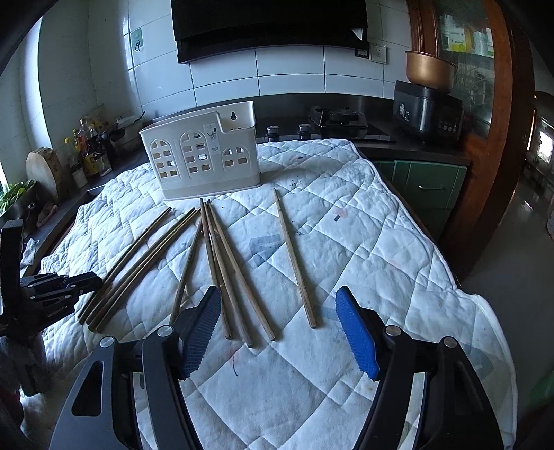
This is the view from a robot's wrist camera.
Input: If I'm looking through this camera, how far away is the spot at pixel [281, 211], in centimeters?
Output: 29.8 cm
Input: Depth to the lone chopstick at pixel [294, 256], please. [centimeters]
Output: 23.4 cm
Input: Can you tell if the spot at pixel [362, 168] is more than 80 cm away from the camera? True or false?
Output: false
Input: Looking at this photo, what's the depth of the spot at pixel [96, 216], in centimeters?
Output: 36.1 cm
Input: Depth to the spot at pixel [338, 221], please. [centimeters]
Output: 27.5 cm
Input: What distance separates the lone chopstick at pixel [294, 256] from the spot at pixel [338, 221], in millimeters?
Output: 86 mm
